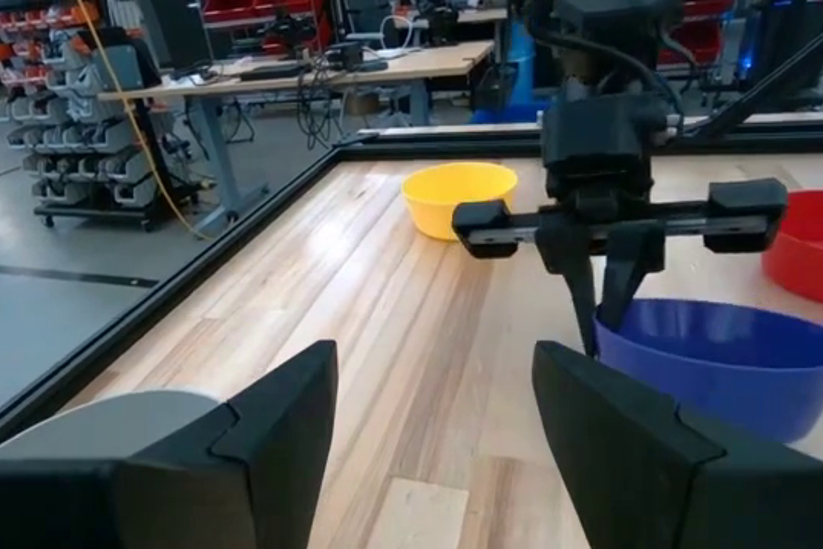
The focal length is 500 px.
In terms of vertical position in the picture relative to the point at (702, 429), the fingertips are further up.
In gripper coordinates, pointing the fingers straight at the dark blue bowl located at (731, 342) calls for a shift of 17.3 centimetres to the right and 6.7 centimetres down.
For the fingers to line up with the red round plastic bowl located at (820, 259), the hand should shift 28.3 centimetres to the right.
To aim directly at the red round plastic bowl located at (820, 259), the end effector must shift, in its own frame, down.
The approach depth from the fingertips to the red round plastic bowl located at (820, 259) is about 22.7 centimetres.
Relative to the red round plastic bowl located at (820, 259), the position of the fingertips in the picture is lower.
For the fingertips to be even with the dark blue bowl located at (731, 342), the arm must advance 14.3 centimetres.
